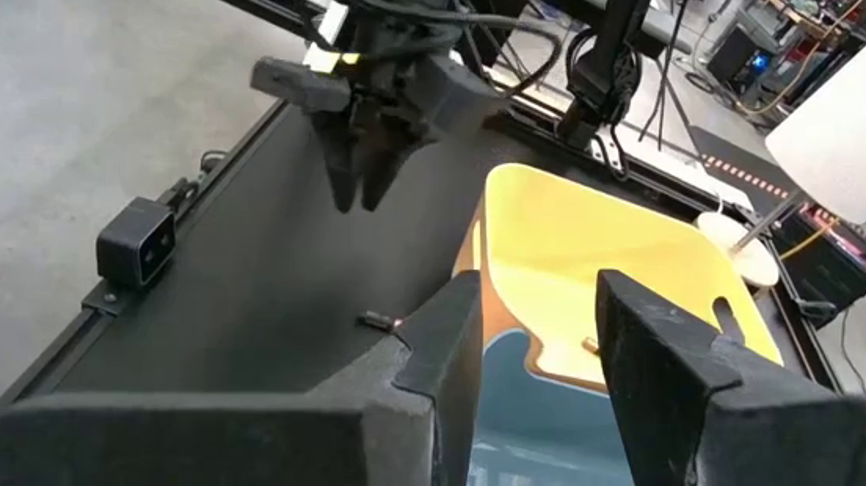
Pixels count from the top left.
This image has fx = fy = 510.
Does the yellow bin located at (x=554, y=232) appear on the left or right relative to the tool tip?
=> Right.
How far from the camera would you say the yellow bin is, in metres?
=> 0.519 meters.
